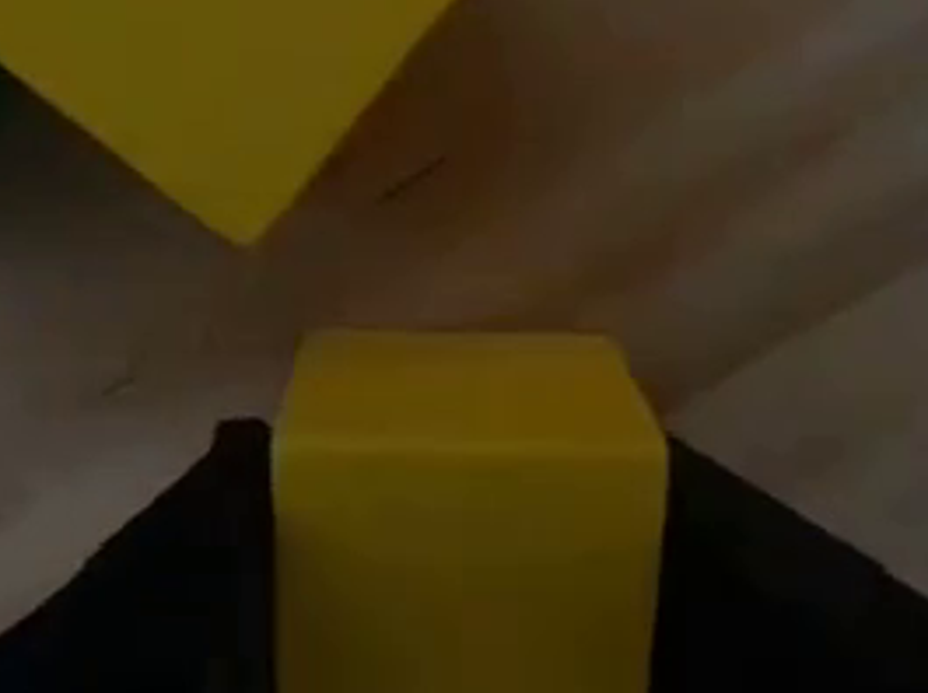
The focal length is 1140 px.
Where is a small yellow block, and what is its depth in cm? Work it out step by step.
Position in the image: (464, 540)
Opposite edges: (278, 550), (660, 559)
Span in pixels = √((660 − 278)² + (559 − 550)²) = 382 px
Actual span ≈ 2.8 cm
Distance from the camera = focal length × actual span ÷ span in pixels = 1140 × 2.8 ÷ 382 = 8.4 cm
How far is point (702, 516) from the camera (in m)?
0.084
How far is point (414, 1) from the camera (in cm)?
6.9
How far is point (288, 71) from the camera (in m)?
0.070
